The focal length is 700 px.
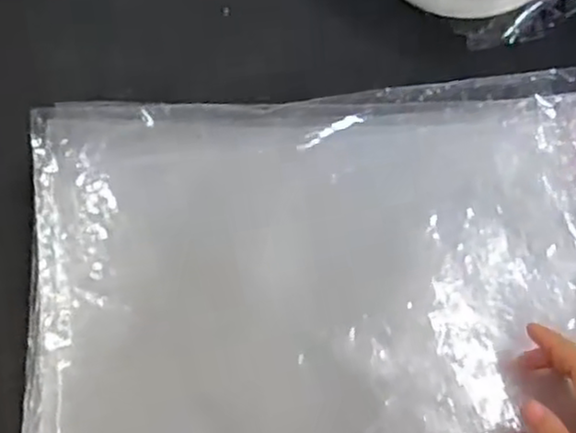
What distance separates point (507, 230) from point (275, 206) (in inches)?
6.14

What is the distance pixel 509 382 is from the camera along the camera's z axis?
0.417 meters

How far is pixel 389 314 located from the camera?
442 mm

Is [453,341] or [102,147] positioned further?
[102,147]

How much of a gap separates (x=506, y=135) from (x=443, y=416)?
0.198 m

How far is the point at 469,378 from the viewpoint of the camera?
1.387ft

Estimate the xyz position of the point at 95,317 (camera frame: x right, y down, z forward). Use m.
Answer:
(-0.116, 0.064, 0.455)

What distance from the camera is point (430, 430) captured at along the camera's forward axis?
412mm

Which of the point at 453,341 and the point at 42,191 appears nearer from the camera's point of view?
the point at 453,341

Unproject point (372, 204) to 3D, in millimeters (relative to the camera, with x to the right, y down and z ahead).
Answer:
(57, -7, 461)

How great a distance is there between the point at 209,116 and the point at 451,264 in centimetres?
18.9

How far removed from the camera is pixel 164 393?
43.7 centimetres

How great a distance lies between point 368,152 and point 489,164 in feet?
0.274

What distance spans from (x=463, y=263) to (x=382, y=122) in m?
0.110

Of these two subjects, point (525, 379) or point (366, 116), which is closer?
point (525, 379)

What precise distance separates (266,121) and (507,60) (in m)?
0.226

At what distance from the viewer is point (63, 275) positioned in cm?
47.2

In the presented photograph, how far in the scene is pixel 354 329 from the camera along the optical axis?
439 mm

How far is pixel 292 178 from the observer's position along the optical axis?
0.468 metres

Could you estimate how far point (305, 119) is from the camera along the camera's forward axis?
0.480 m

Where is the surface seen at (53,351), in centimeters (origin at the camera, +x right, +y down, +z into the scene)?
(-14.2, 8.6, 46.0)
